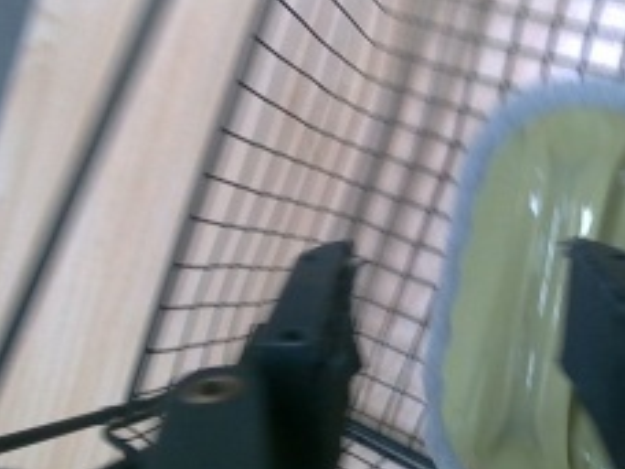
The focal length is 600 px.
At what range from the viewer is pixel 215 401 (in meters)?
0.072

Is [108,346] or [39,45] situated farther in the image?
[39,45]

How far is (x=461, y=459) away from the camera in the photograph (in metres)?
0.169

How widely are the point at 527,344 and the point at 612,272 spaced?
7.6cm

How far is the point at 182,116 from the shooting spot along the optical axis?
0.279m

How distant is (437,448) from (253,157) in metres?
0.140

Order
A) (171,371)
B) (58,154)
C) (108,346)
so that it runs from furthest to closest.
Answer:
(58,154) > (108,346) > (171,371)

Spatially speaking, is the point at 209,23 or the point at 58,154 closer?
the point at 209,23

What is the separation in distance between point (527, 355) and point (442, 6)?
13.4cm

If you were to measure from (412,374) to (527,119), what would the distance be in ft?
0.318

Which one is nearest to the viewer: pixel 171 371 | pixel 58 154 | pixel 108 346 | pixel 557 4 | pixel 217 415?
pixel 217 415

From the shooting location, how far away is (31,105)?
0.331m

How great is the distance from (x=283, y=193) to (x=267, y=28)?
0.234 feet

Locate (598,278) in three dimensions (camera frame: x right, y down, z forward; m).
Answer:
(0.045, 0.007, 0.087)

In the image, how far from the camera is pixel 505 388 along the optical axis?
16.3cm

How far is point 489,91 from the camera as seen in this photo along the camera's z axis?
0.208m

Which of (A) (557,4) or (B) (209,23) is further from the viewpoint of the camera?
(B) (209,23)

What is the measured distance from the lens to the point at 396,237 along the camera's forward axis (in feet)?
0.723

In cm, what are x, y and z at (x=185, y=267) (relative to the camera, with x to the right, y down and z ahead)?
(-5.2, 1.4, 25.9)

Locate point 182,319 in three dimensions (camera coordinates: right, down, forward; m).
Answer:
(-0.055, 0.037, 0.267)

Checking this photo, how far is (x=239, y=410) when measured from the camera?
70mm

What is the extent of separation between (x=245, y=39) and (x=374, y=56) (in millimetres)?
63

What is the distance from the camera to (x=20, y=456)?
312 millimetres
